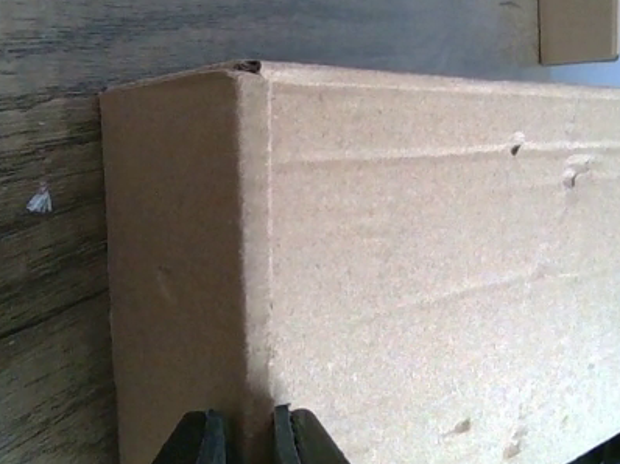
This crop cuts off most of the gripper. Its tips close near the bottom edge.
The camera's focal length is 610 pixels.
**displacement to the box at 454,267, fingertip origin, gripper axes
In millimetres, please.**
right 40, up 14, forward 33

